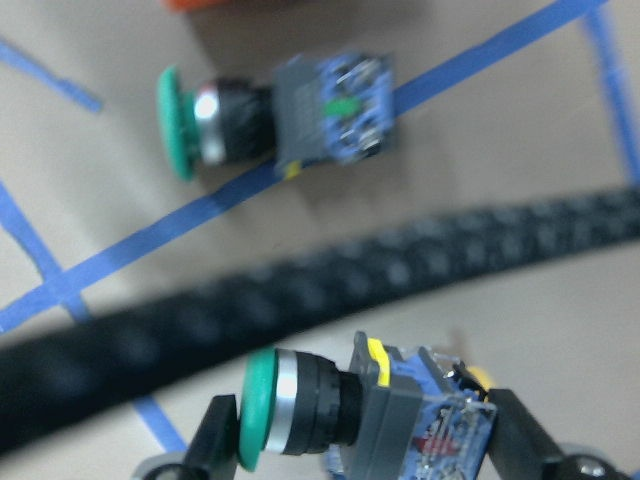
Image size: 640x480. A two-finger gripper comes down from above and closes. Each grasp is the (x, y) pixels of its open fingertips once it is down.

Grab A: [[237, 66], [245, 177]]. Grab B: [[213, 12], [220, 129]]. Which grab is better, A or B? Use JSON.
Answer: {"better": "A", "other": "finger_hits_object"}

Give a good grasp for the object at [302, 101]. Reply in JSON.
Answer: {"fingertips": [[271, 40], [289, 202]]}

